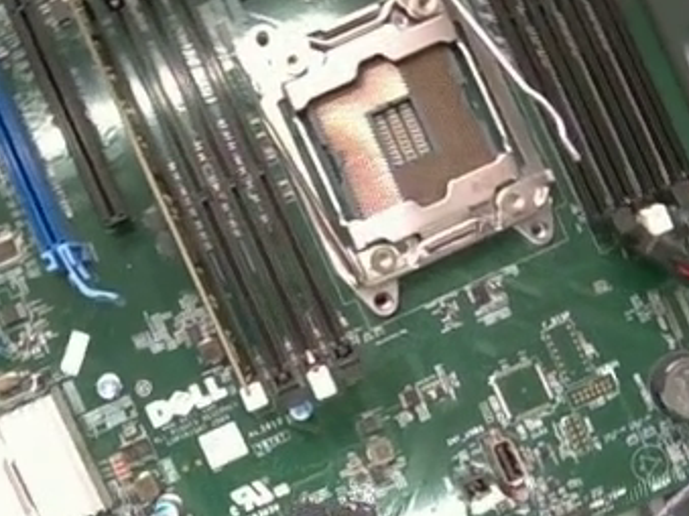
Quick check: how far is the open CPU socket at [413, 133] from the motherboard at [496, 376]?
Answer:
8.4 cm
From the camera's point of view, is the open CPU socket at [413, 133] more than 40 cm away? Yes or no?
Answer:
No
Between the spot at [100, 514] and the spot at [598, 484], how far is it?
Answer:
16.2 cm
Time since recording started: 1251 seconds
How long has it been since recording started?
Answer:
It has been 1251 seconds since recording started.
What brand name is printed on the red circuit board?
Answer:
The board is green; it says DELL.
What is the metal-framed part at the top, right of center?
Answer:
It is a CPU socket.
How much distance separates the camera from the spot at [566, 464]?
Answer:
26.4 cm
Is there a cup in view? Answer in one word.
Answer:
No
